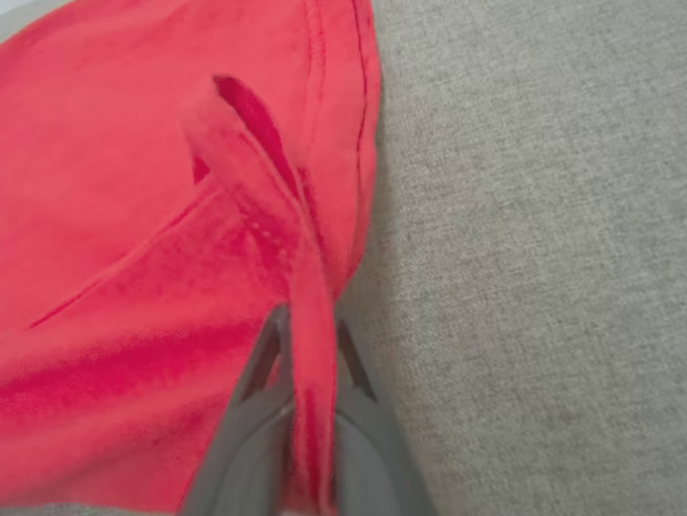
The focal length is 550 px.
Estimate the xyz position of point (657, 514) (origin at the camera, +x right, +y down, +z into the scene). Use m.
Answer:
(0.059, 0.048, 0.099)

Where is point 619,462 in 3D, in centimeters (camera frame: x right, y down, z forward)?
(5.5, 4.0, 10.5)

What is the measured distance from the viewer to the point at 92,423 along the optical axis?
137 mm

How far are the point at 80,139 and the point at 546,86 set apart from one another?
6.56 inches

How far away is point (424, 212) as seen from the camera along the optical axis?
148 millimetres

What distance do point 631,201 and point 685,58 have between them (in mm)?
51

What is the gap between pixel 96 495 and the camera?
13.5cm

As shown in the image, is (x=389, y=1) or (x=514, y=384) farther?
(x=389, y=1)

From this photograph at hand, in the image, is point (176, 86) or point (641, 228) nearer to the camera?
point (641, 228)

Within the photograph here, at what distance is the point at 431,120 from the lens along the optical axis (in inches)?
6.52

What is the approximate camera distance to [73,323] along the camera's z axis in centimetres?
14.7

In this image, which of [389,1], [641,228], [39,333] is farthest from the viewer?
[389,1]

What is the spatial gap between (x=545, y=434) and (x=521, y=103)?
0.09 metres

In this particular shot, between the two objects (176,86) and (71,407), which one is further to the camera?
(176,86)

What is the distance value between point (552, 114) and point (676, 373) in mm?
77

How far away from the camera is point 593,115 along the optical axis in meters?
0.15

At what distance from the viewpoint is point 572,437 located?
0.11m

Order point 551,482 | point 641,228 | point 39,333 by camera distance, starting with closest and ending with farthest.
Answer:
point 551,482, point 641,228, point 39,333

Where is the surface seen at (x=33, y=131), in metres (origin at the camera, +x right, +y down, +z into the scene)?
(-0.127, -0.052, 0.224)

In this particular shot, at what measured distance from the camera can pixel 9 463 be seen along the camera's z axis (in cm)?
13.7

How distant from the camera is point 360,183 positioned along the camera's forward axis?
14.7cm

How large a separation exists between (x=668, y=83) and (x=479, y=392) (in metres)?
0.10

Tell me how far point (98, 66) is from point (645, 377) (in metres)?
0.23
